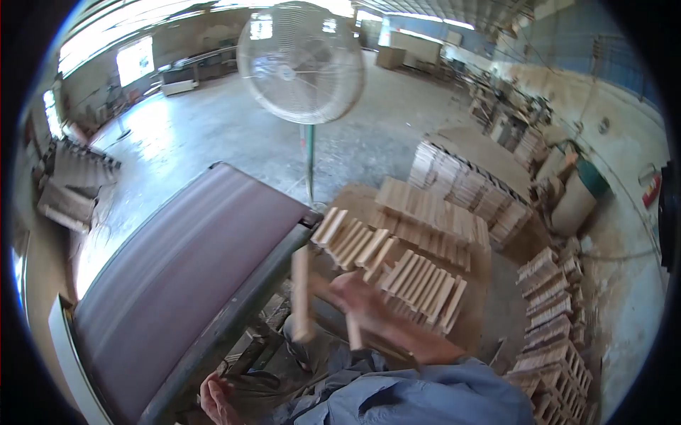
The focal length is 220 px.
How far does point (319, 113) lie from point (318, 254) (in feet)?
1.770

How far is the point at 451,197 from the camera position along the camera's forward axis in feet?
5.666

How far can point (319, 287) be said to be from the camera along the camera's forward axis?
0.365 m

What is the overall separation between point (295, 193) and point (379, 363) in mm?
1549

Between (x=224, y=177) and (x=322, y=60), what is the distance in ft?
1.883

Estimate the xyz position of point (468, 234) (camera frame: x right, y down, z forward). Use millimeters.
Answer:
(442, 65, 685)

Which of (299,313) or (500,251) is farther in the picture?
(500,251)

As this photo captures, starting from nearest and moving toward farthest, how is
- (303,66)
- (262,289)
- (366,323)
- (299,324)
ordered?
(299,324)
(366,323)
(262,289)
(303,66)

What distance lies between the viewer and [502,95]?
2.147 metres

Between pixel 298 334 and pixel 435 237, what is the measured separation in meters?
0.734

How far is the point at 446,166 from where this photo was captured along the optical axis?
1.622 m

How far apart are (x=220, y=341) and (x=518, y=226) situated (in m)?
2.133

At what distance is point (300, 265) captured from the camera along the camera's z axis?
0.321 meters

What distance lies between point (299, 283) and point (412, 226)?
660 millimetres

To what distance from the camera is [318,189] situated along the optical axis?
72.86 inches

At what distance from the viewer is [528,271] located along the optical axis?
1400 mm

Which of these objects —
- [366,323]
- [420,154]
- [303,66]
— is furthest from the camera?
[420,154]

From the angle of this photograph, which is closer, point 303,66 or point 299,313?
point 299,313

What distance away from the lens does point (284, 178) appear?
1.982 meters

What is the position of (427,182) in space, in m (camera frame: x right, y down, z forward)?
(0.727, -0.293, 1.788)

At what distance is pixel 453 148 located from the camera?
5.408 feet

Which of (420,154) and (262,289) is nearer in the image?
(262,289)

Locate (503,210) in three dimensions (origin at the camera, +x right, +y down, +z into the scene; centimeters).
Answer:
(132.9, -5.2, 146.7)
